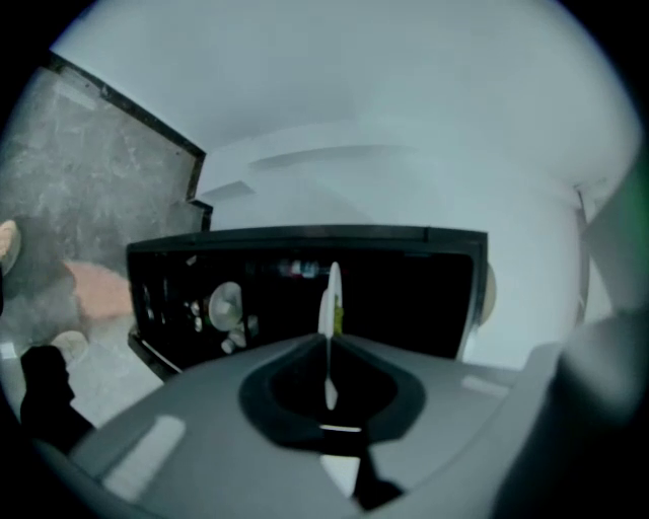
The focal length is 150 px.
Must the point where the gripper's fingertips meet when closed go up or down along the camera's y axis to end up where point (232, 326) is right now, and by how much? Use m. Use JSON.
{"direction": "down", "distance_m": 0.167}

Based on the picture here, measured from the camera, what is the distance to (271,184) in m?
0.624

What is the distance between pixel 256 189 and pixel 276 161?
156 mm

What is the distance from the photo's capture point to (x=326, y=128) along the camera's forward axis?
20.72 inches

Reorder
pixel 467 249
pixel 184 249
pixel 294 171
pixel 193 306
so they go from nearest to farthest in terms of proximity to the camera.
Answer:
pixel 467 249, pixel 184 249, pixel 193 306, pixel 294 171

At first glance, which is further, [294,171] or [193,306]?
[294,171]

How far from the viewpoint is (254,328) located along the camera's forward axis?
1.569ft

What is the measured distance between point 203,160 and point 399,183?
3.158 ft

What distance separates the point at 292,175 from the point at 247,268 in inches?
16.91

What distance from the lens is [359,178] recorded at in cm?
56.0

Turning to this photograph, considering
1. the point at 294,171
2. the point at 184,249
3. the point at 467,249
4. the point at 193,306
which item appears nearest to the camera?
the point at 467,249

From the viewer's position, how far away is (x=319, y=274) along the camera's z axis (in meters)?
0.479

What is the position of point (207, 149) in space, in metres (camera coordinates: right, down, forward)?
(-0.620, -0.576, 0.573)

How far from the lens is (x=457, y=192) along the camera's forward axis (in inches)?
18.99

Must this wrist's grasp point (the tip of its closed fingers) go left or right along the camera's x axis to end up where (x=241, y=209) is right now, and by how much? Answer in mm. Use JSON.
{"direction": "left", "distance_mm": 403}

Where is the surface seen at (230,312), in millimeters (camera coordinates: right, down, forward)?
(-303, 169, 425)

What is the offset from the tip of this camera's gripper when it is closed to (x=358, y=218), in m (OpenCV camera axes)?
(0.112, -0.208, 0.446)

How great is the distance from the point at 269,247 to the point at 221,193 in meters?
0.656

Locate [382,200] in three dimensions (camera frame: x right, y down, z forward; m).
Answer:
(0.214, -0.228, 0.543)

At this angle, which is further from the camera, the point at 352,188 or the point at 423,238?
the point at 352,188

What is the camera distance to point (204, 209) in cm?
71.8

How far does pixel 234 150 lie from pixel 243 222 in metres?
0.364

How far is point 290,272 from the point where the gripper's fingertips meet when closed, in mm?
384

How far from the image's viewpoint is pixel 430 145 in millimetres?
478

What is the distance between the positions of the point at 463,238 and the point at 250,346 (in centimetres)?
61.1

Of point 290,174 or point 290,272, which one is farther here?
point 290,174

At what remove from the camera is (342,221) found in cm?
56.6
